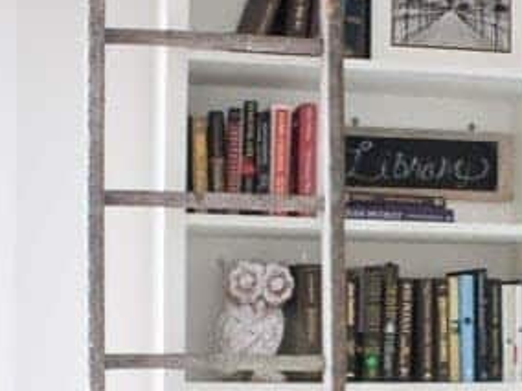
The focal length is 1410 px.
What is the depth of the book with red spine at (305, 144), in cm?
272.7
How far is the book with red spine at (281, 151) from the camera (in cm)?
271.5
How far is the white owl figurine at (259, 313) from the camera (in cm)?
271.5
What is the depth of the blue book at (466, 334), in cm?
283.0
